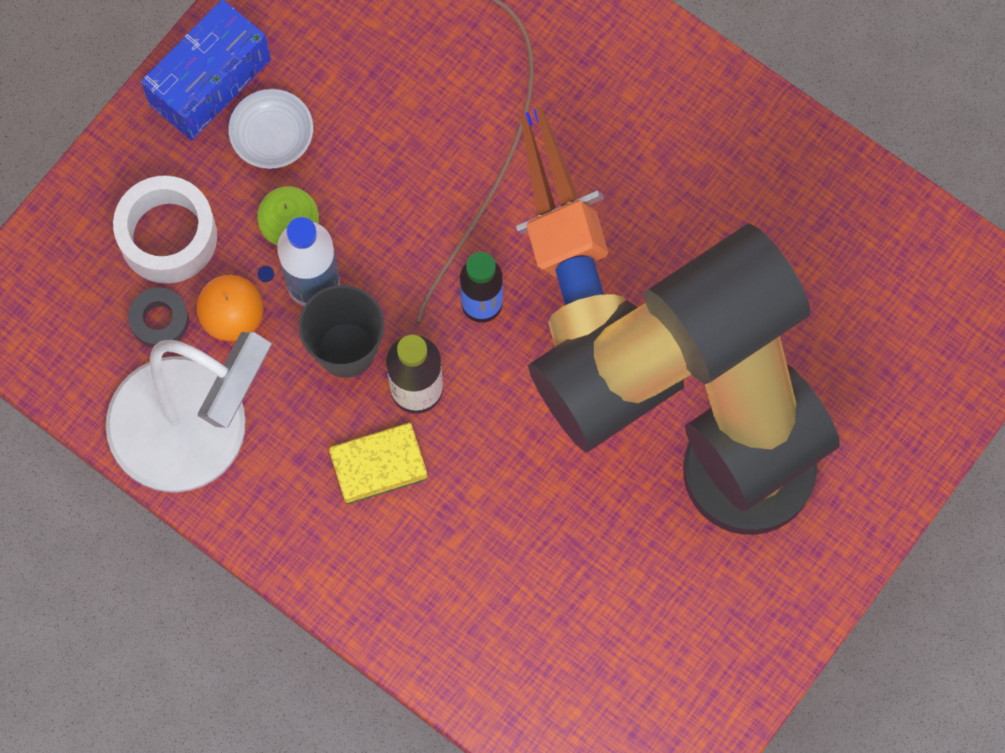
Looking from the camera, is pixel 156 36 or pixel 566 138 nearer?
pixel 566 138

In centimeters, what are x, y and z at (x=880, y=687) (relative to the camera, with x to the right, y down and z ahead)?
(48.6, 40.0, 337.3)

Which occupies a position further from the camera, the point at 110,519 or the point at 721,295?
the point at 110,519

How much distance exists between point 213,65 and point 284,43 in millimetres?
114

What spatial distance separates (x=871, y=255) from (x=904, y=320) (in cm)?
8.0

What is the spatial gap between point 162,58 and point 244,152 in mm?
134

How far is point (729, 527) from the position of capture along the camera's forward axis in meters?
2.74

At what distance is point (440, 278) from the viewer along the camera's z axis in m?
2.83

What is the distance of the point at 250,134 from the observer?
2.87 metres

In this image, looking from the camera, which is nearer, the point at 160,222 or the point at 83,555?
the point at 160,222

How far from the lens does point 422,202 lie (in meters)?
2.86

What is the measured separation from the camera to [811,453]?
2.60 m

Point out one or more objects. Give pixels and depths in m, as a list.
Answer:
- bottle (306, 259): 2.694 m

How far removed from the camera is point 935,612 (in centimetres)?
339.9

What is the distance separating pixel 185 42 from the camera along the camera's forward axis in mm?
2829

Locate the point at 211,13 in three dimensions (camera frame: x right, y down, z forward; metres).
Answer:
(-0.314, -0.392, 2.838)

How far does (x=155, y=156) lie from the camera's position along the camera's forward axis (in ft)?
9.42

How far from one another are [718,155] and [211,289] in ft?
1.88
